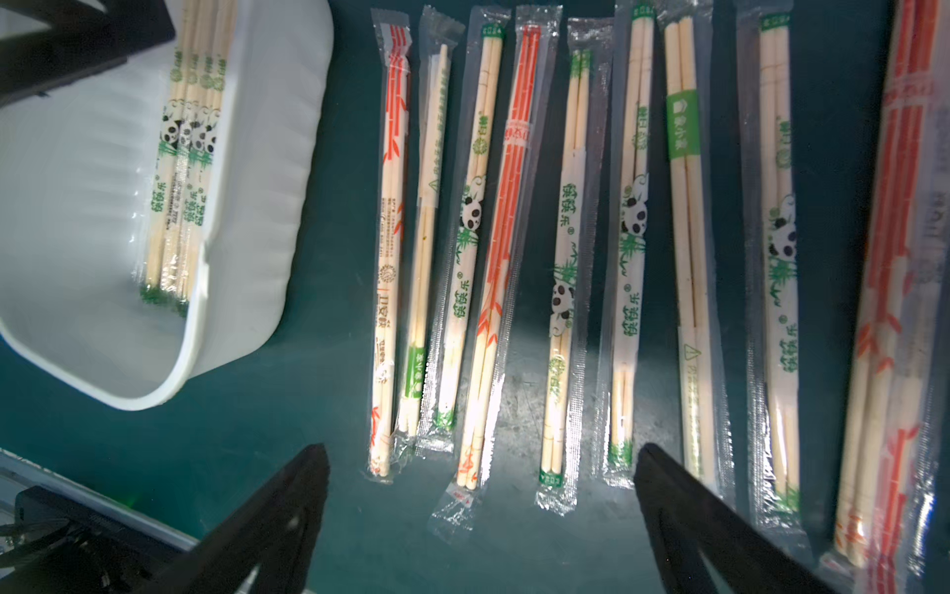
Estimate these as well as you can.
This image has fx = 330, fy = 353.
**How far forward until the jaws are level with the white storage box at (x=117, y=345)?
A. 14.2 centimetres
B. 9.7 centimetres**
B

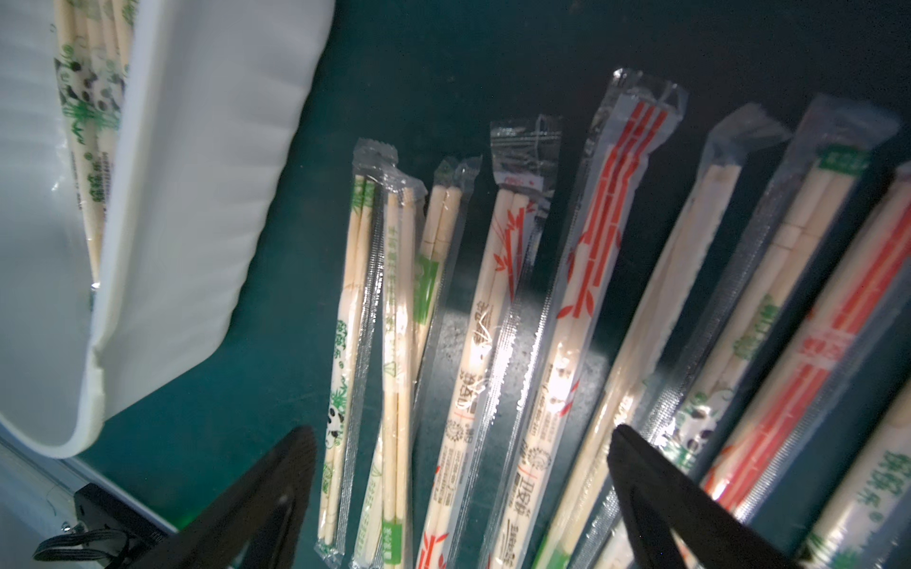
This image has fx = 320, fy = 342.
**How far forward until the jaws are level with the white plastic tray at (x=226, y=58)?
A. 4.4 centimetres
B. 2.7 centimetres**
A

